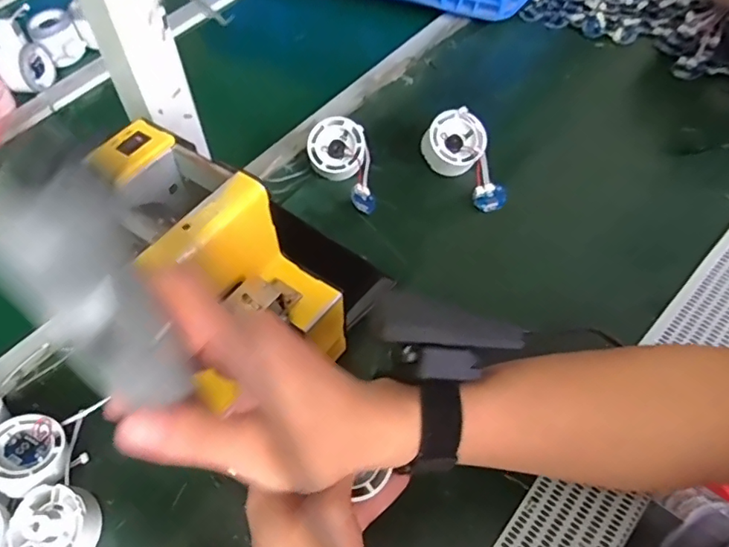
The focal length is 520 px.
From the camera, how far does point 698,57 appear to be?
2.071 feet

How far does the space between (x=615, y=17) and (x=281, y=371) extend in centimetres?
65.0

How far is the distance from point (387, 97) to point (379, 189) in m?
0.13

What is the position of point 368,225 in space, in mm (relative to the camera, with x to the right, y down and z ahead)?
(0, -42, 496)

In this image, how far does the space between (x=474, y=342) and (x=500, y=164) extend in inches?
12.06

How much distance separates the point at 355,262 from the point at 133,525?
0.28m

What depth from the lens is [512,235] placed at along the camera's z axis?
48.8cm

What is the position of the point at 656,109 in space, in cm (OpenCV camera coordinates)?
(29.4, -16.3, 60.4)

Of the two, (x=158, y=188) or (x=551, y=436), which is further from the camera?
(x=158, y=188)

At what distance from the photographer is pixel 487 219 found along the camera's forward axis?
1.636 ft

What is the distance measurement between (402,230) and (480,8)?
1.125 feet

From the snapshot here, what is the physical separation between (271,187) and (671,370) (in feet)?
1.20

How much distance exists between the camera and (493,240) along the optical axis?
0.49 meters

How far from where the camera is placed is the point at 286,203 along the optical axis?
510 millimetres

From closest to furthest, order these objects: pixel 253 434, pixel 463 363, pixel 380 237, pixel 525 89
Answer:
pixel 253 434 < pixel 463 363 < pixel 380 237 < pixel 525 89

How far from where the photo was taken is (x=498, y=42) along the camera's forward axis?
66.7cm

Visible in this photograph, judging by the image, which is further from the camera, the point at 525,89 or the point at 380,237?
the point at 525,89

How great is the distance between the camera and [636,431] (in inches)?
10.35

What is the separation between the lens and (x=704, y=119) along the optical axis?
585 mm

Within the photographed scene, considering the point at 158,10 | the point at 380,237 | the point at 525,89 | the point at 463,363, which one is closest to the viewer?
the point at 463,363

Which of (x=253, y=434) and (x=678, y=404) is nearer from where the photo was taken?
(x=253, y=434)

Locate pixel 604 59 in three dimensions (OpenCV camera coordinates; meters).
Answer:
(0.262, -0.234, 0.659)

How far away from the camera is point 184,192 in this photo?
37.2 cm
